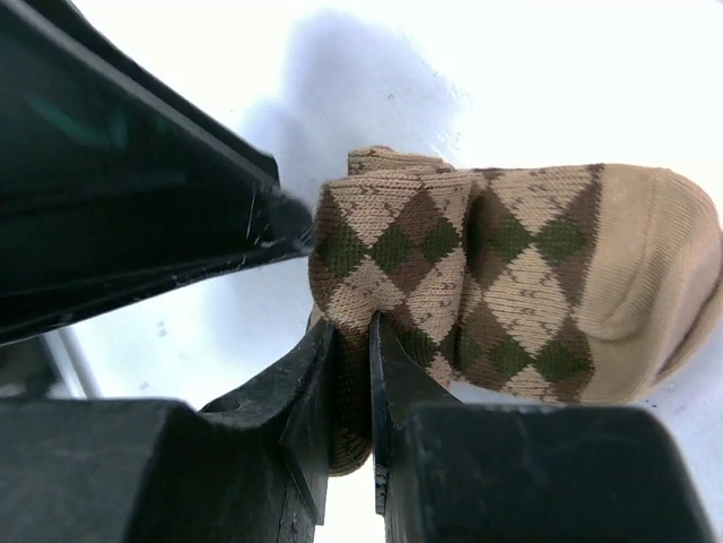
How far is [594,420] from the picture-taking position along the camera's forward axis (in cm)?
3.3

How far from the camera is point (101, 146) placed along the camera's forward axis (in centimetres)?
8.3

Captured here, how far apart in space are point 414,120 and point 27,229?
130mm

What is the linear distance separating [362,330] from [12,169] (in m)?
0.087

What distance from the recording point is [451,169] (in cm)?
13.5

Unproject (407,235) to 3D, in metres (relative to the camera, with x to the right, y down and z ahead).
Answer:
(0.010, -0.010, 0.128)

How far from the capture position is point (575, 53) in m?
0.143

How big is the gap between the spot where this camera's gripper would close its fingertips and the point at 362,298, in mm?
23

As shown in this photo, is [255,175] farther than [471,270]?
No

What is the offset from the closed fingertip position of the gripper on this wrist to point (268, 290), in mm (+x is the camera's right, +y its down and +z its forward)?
(-43, -9, 62)

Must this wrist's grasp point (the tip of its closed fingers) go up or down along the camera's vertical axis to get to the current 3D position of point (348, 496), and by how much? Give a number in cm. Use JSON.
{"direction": "down", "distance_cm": 8.0}

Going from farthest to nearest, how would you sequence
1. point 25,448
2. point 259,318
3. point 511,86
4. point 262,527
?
point 259,318 → point 511,86 → point 262,527 → point 25,448

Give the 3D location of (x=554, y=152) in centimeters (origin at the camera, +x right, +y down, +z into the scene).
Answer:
(6.1, -3.9, 14.8)

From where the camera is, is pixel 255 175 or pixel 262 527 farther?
pixel 255 175

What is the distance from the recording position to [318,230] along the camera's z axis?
5.09 inches

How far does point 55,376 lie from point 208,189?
0.292m

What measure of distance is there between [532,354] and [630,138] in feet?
0.241

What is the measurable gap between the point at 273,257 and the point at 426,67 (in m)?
0.106

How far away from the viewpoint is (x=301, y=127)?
198mm

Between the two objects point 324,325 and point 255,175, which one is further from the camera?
point 324,325

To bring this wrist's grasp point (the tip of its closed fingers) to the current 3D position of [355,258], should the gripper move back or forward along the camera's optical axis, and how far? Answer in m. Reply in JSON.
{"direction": "back", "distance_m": 0.023}

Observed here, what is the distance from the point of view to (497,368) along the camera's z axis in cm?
14.2

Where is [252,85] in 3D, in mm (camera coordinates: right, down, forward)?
(-56, -88, 211)

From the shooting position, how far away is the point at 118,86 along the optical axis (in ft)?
0.265

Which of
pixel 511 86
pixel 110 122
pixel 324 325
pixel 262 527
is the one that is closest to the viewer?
pixel 262 527

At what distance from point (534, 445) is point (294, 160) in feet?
0.609

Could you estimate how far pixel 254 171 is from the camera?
9.8 centimetres
